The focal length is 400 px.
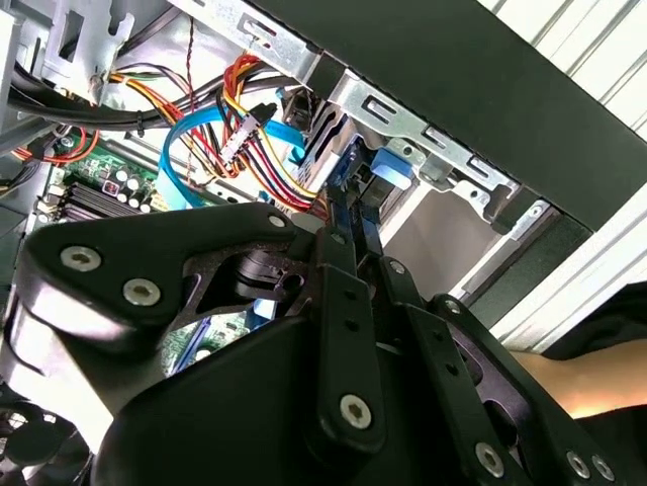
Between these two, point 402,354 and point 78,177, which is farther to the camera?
point 78,177

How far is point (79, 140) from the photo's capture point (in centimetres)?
29.5

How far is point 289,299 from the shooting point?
0.372ft

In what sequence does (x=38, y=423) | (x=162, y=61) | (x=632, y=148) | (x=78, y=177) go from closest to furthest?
(x=632, y=148), (x=162, y=61), (x=78, y=177), (x=38, y=423)

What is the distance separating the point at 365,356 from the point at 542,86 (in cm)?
11.4

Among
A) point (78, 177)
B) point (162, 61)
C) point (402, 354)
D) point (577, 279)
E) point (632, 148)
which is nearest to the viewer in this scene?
point (402, 354)

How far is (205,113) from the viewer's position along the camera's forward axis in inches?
6.77

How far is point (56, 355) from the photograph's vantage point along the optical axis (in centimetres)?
6.7

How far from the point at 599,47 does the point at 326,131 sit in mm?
232

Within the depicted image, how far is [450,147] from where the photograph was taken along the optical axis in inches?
5.79

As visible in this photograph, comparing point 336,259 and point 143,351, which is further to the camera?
point 336,259

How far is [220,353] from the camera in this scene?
7.2 centimetres

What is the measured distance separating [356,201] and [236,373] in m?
0.105

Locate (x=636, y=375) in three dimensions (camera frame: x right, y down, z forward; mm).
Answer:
(344, 147, 432)

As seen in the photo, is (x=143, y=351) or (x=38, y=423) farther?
(x=38, y=423)

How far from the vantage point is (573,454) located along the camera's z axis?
80 millimetres

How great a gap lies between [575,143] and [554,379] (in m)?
0.378

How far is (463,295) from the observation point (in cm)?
18.5

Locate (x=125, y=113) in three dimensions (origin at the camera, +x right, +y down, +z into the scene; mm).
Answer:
(-118, -77, 240)

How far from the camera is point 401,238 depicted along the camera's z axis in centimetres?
30.1

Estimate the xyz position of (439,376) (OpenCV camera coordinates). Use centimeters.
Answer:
(2.3, 2.7, 8.0)

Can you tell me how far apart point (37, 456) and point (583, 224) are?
1.340 ft

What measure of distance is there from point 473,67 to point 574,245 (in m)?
0.088
